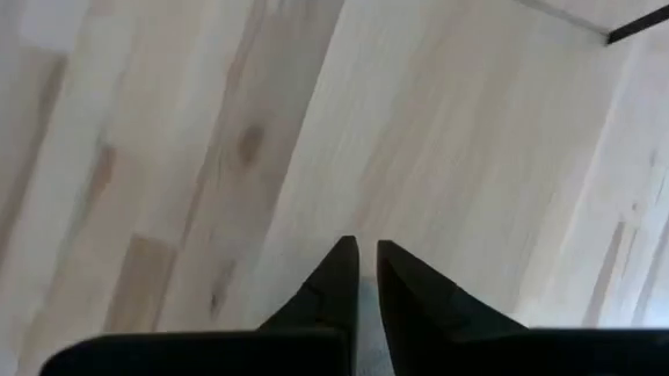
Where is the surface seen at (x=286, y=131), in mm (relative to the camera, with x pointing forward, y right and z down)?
(312, -39, -47)

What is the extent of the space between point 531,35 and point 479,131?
82mm

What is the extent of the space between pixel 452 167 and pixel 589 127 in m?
0.152

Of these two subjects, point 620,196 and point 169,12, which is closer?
point 169,12

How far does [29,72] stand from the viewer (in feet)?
0.977

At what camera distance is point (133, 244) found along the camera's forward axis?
0.309m

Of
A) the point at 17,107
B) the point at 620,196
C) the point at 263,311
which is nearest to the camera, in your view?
the point at 263,311

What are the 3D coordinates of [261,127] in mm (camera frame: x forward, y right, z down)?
(310, -60, -50)

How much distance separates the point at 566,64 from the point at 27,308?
46.7 centimetres

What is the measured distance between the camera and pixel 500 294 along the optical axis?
28.2 centimetres

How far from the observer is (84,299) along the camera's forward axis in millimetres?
309

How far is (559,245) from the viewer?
33.0 centimetres

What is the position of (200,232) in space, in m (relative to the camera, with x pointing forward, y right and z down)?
(0.312, -0.111, 0.037)

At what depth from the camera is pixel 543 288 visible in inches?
13.02

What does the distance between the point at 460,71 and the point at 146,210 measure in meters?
0.270

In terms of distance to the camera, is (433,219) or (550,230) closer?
(433,219)

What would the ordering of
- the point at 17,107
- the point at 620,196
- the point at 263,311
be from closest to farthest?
the point at 263,311 → the point at 17,107 → the point at 620,196

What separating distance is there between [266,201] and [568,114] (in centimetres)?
24.6

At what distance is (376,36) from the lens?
26.8 centimetres

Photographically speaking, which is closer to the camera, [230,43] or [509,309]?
[509,309]

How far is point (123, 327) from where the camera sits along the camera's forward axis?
1.022 feet

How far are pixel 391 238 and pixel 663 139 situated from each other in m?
0.273

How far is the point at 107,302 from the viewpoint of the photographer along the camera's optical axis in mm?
310
